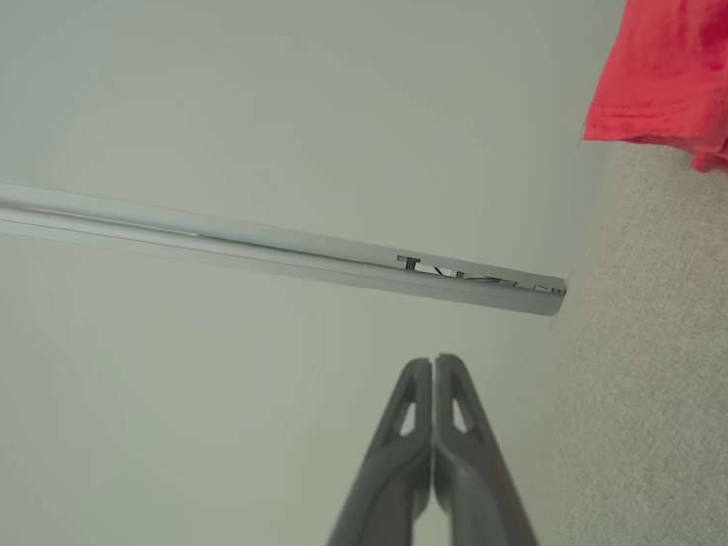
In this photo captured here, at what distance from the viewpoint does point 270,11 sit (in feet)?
2.094

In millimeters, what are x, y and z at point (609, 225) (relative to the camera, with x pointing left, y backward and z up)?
(-177, -338, 35)

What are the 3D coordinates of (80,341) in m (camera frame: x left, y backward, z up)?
(0.442, -0.809, -0.111)

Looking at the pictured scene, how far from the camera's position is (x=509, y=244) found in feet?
2.260

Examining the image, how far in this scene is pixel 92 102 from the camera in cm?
69.3

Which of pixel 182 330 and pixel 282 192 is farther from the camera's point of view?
pixel 182 330

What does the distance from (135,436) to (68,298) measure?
25.6cm

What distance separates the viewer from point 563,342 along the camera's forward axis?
1.234 ft

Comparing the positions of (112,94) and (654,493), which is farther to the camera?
(112,94)

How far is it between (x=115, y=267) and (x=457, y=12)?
23.14 inches

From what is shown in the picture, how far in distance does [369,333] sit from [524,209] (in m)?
0.296

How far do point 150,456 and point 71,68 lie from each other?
60.8cm

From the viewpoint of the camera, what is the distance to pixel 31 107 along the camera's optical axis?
70.1cm

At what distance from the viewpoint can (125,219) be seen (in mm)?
737

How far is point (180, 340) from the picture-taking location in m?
0.792

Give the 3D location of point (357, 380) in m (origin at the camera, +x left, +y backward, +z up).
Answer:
(0.011, -0.781, -0.175)

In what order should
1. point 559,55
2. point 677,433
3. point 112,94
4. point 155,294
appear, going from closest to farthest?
point 677,433 → point 559,55 → point 112,94 → point 155,294

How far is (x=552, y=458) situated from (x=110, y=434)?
0.789 metres

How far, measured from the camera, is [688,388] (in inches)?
7.82

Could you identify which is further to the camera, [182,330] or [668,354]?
[182,330]

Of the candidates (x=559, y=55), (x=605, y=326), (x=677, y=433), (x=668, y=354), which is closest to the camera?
(x=677, y=433)

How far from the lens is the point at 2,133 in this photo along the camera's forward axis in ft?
2.350

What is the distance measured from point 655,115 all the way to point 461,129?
46.7 centimetres
